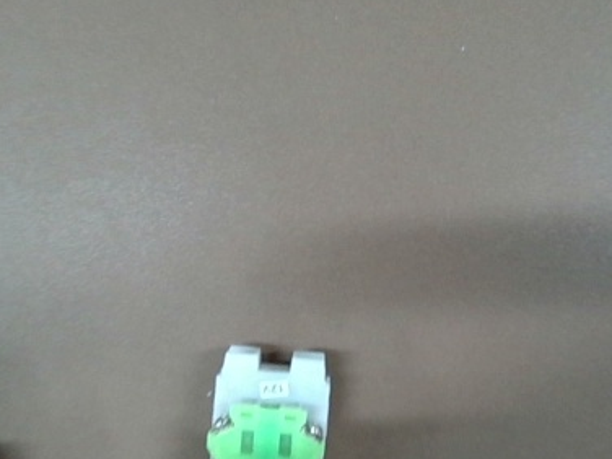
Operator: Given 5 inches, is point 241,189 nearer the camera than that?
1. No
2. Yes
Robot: 1
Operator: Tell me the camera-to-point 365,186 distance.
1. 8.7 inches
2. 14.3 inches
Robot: 1
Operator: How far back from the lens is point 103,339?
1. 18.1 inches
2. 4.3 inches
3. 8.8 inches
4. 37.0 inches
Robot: 3
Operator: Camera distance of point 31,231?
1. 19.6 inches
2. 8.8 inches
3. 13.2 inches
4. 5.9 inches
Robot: 2
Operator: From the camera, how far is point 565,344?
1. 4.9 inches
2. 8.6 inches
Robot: 2
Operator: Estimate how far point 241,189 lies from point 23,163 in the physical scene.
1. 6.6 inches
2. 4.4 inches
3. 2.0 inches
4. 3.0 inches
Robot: 4
